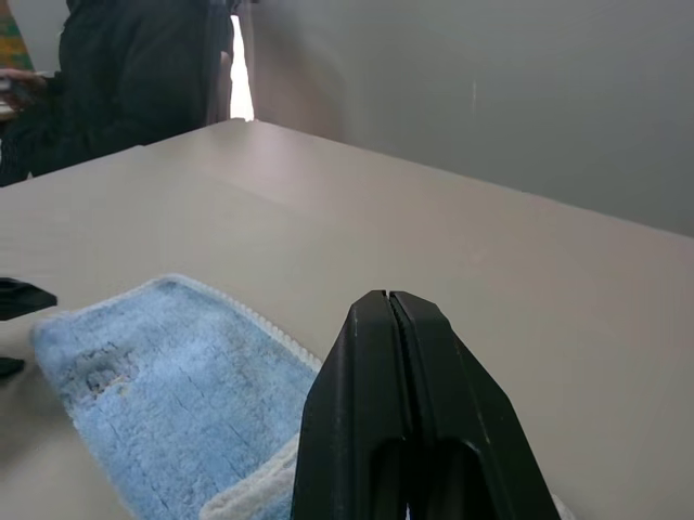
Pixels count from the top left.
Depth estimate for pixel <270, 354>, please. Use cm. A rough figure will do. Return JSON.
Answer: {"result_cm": 27}
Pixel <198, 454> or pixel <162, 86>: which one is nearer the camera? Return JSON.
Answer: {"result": "pixel <198, 454>"}
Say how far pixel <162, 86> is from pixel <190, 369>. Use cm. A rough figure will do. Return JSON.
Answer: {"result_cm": 69}
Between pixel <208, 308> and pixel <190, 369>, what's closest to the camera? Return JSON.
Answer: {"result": "pixel <190, 369>"}
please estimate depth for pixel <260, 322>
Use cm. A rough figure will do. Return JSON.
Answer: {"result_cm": 30}
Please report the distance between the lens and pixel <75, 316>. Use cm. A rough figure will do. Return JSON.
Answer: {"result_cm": 30}
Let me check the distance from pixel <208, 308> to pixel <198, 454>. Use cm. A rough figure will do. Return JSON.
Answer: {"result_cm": 12}
